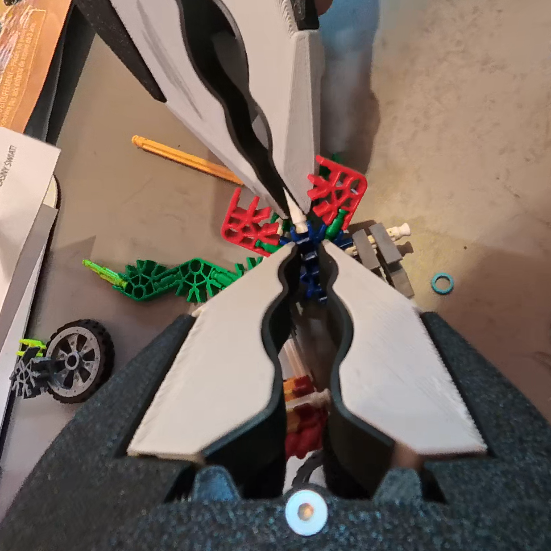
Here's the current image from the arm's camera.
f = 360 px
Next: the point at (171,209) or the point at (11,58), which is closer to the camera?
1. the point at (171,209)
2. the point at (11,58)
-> 1. the point at (171,209)
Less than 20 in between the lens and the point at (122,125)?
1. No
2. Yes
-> 2. Yes
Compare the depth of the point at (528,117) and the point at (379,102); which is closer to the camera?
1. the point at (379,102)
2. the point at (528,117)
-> 2. the point at (528,117)
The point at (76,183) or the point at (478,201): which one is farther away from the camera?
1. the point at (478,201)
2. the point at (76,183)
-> 2. the point at (76,183)
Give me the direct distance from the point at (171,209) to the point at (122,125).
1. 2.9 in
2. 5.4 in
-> 1. 2.9 in
